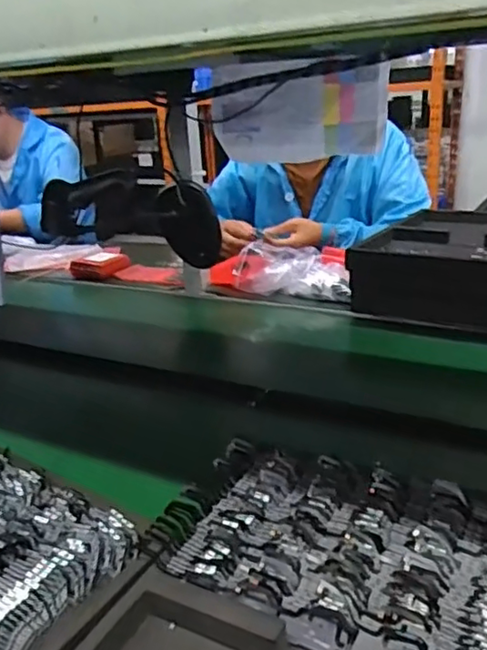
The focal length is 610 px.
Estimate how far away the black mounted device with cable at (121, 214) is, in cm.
111.6
